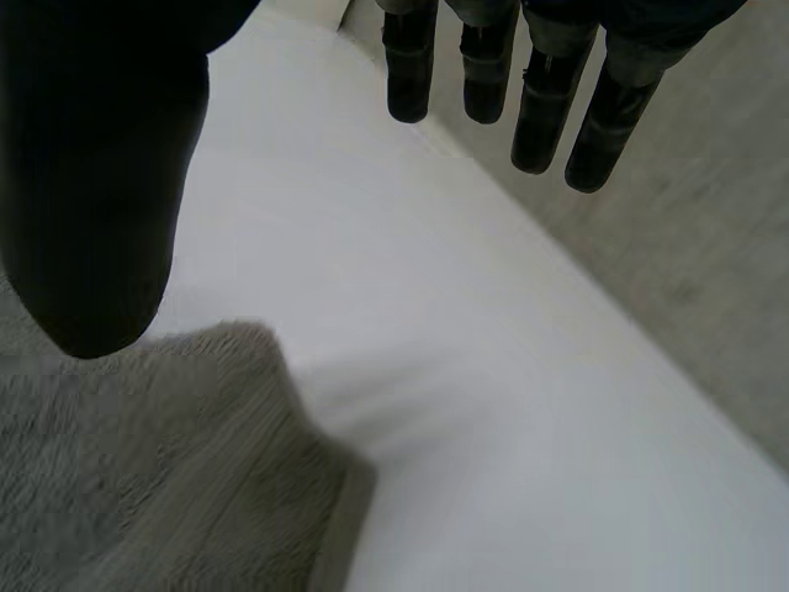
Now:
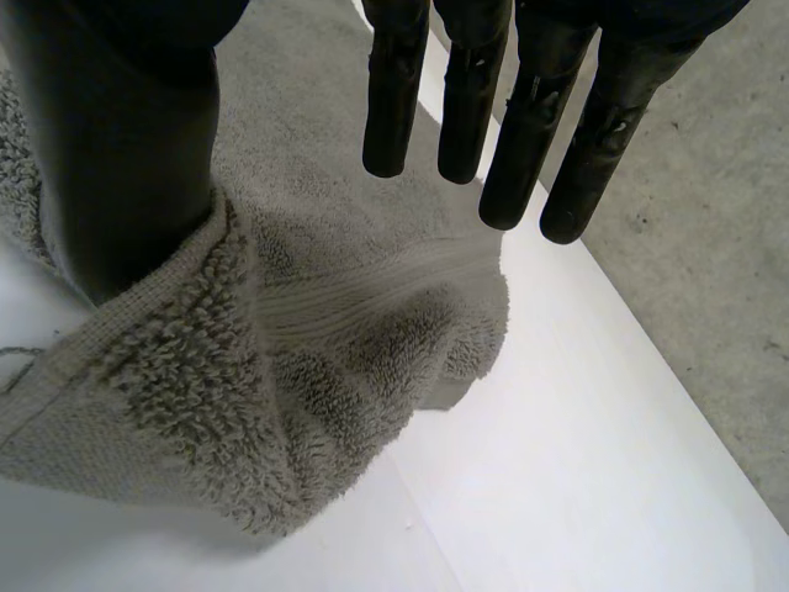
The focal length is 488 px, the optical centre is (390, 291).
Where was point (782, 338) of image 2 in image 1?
out of view
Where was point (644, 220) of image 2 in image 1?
[688, 290]
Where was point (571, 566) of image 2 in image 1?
out of view
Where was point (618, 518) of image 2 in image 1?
out of view
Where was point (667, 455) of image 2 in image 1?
[737, 565]
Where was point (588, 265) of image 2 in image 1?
[635, 345]
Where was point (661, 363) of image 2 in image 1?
[737, 442]
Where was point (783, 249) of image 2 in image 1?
out of view
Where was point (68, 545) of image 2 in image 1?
out of view
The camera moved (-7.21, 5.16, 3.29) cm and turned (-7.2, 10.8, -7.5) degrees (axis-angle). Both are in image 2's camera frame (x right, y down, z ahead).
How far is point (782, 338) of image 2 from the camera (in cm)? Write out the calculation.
Match in image 1: out of view, so can't triangulate
Depth by eye ~ 55.2 cm
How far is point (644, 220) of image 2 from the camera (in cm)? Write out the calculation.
Match in image 1: (688, 290)
Lens distortion: small
Corrected for the turn = (688, 290) rotated by (7.2, -10.8, 7.5) degrees = (576, 261)
Parallax in x = 576 - 644 = -68 px
Pixels from centre = 576 - 390 = 186 px
Depth = (focal length * move right - pixels from centre * move ahead) / parallax = (488 * (-7.21) - 186 * 3.29) / (-68) = (-3518.48 - 611.94) / (-68) = -4130.42 / (-68) = 60.7 cm
